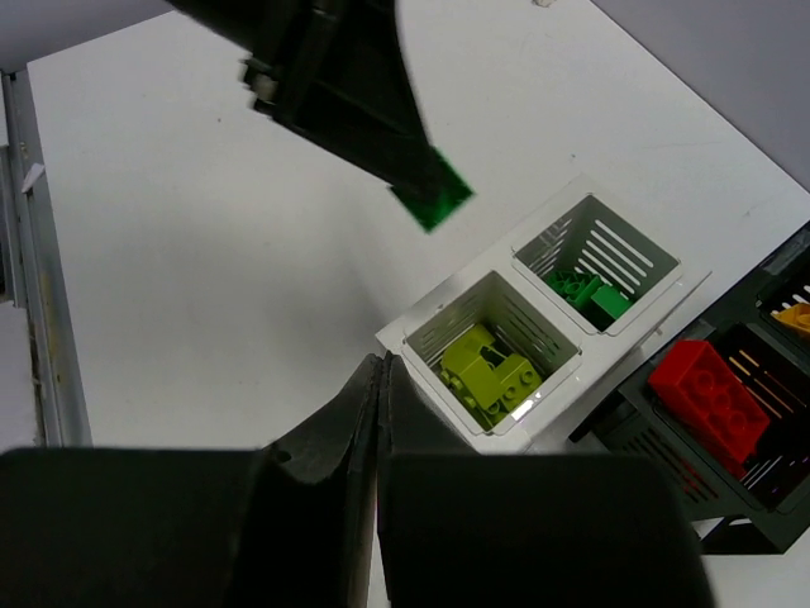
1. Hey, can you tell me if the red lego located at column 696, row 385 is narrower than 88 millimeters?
Yes.
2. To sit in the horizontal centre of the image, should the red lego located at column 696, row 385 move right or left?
left
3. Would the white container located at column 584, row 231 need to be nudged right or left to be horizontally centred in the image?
left
